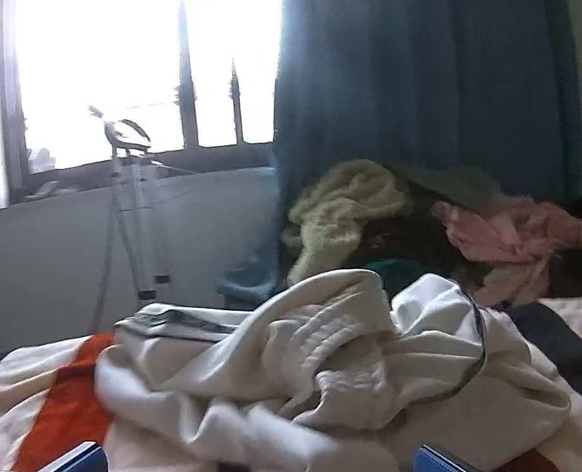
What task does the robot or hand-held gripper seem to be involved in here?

It seems to be handling laundry, perhaps about to pick up or fold a white garment.

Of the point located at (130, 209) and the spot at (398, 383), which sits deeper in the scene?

The point located at (130, 209) lies farther out.

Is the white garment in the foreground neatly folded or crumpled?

The white garment is crumpled in a loose heap.

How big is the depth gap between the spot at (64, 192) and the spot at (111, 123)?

It's 31 cm farther away.

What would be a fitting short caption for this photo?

Rumpled clothes beside a bright window

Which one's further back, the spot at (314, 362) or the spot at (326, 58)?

The spot at (326, 58) is farther.

